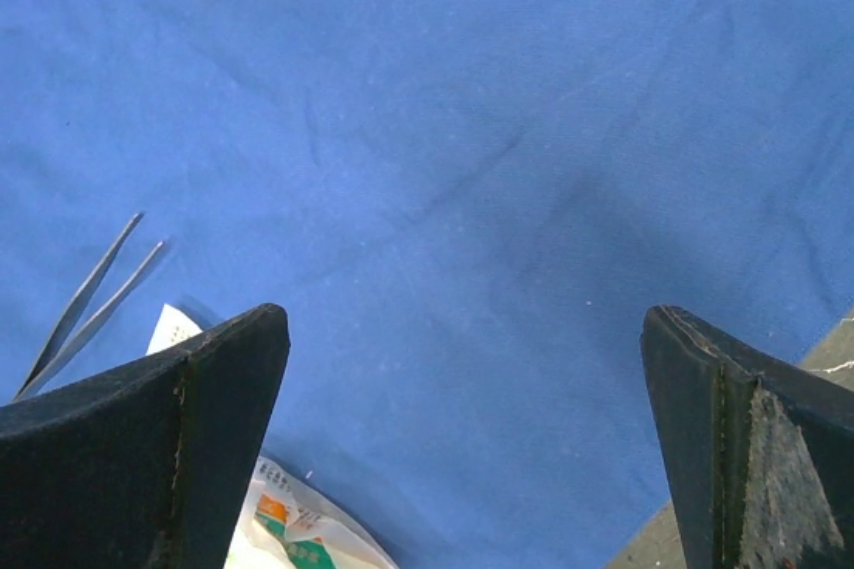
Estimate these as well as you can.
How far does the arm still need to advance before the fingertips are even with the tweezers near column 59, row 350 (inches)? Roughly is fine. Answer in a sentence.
Moving straight along its axis, the tool tip reaches the level of the tweezers near column 59, row 350 after 3 in.
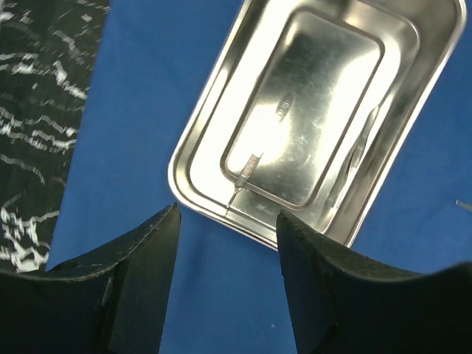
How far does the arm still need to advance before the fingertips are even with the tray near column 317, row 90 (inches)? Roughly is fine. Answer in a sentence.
Moving straight along its axis, the tool tip reaches the level of the tray near column 317, row 90 after 6 in.
